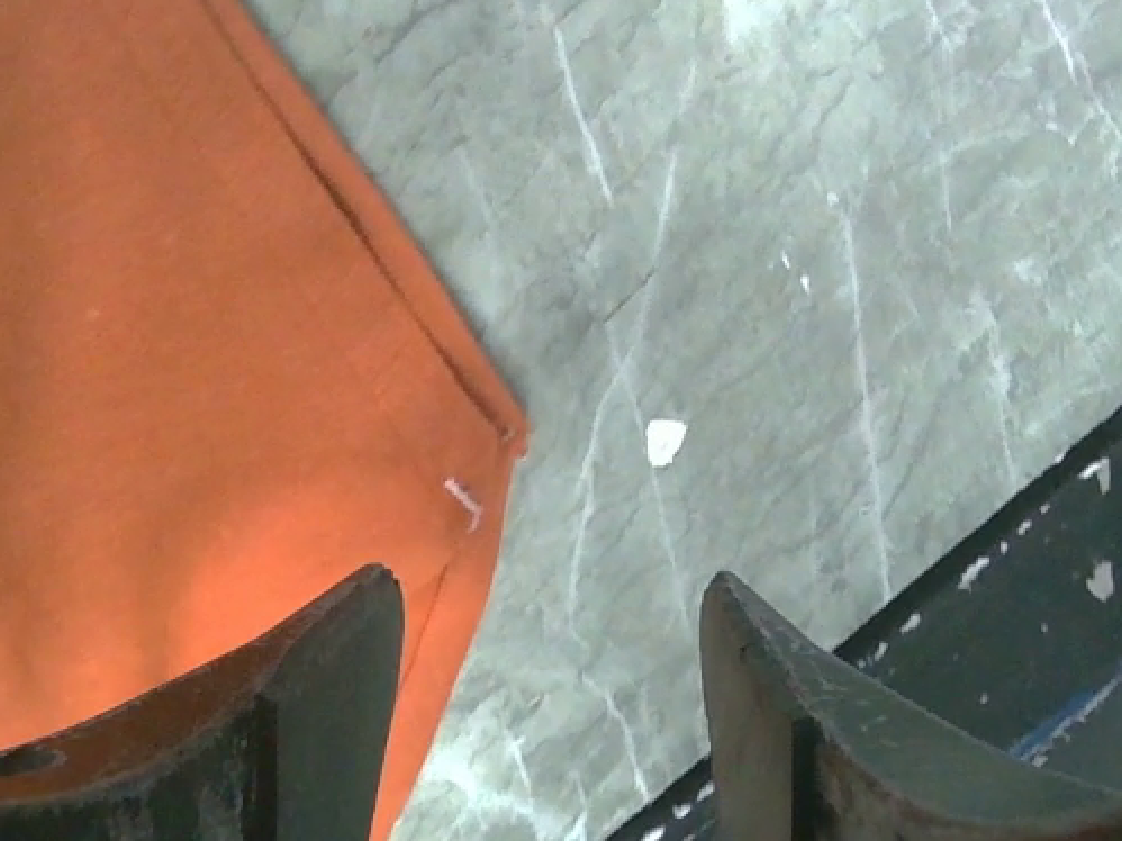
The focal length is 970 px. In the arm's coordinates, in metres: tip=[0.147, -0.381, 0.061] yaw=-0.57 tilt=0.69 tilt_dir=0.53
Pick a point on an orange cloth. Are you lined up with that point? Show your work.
Orange cloth: at (68, 385)
Where the gripper would land if lowered vertically: (477, 500)
Offset right in the picture ~ -0.069 m
Offset up in the picture ~ 0.027 m
Picture right, in the arm's axes = (cos(yaw), sin(yaw)) = (cos(-0.57), sin(-0.57)) = (0.842, -0.540)
Picture up, in the arm's axes = (-sin(yaw), cos(yaw)) = (0.540, 0.842)
Move = offset right * picture right + offset up * picture up = -0.069 * (0.842, -0.540) + 0.027 * (0.540, 0.842) = (-0.044, 0.060) m
New position = tip + move = (0.147, -0.381) + (-0.044, 0.060) = (0.103, -0.321) m
Distance to move = sqrt((-0.044)**2 + 0.060**2) = 0.074 m
Lined up (within 0.02 m)? 0.074 >= 0.02, so no
